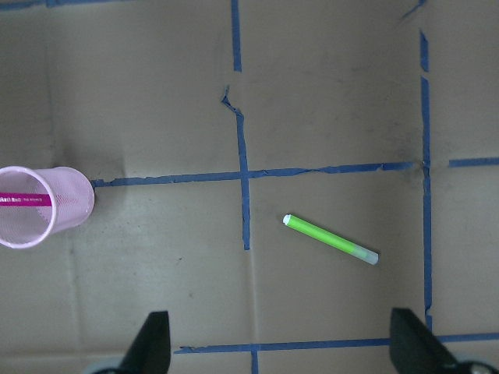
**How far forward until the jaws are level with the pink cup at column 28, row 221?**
around 0.296 metres

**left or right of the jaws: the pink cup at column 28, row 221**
left

